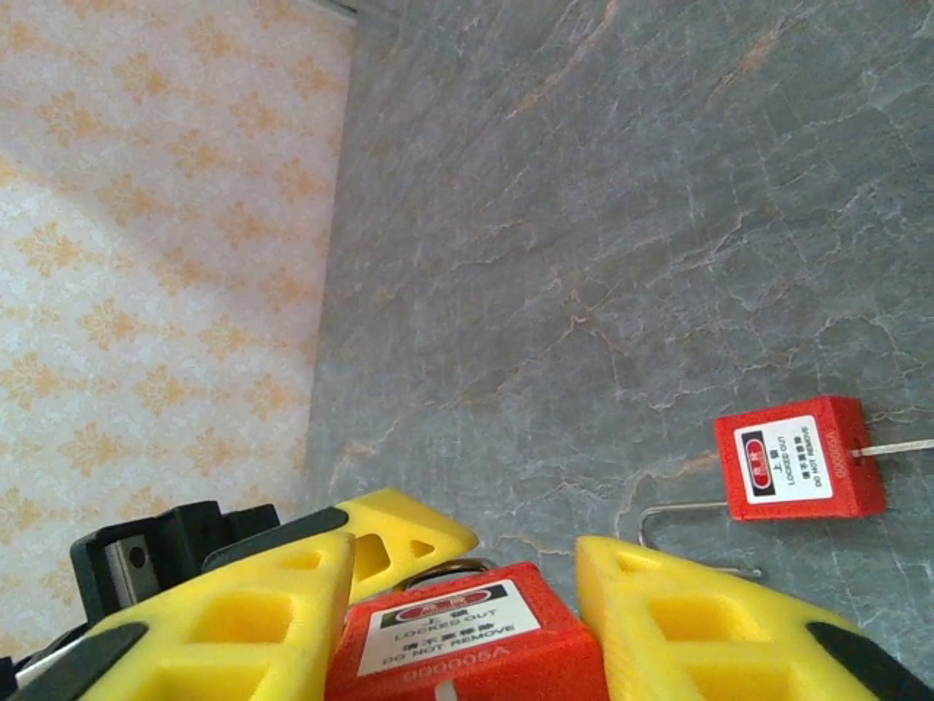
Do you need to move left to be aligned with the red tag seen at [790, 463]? no
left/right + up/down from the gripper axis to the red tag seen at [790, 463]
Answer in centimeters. Shift 10.8 cm right and 4.9 cm down.
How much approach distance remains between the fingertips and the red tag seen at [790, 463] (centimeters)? 8.8 cm in the pointing direction.
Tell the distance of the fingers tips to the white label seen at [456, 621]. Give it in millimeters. About 10 mm straight-line.
